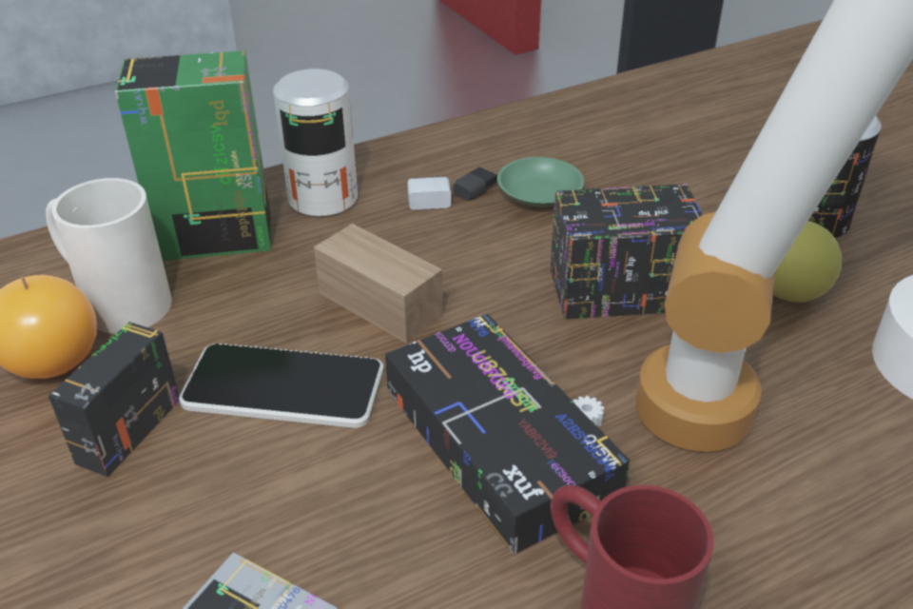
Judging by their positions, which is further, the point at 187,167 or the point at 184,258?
the point at 184,258

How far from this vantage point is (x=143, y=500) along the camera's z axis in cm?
63.3

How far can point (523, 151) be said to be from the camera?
98.3 cm

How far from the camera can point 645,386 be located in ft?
2.192

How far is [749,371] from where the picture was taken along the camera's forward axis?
2.217ft

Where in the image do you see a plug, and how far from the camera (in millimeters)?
(474,184), 905 millimeters

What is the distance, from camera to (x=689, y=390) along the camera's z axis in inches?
25.65

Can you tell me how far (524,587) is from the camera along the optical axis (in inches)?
22.81

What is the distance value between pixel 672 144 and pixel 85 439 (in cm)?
65.0

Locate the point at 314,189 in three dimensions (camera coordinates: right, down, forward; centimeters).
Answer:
(-13.0, -10.5, 86.8)

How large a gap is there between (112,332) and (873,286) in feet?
2.076

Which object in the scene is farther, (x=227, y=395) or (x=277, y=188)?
(x=277, y=188)

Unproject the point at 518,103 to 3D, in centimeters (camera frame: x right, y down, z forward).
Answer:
(7.0, -22.6, 106.6)

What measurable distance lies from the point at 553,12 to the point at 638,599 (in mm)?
2892

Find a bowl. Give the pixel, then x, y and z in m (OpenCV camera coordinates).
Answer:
(538, 180), at (0.081, -0.122, 0.933)

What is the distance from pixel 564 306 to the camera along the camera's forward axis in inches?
30.25

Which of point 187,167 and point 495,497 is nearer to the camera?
point 495,497

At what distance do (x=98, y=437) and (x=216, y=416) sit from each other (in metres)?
0.090

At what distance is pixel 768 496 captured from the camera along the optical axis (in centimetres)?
63.3
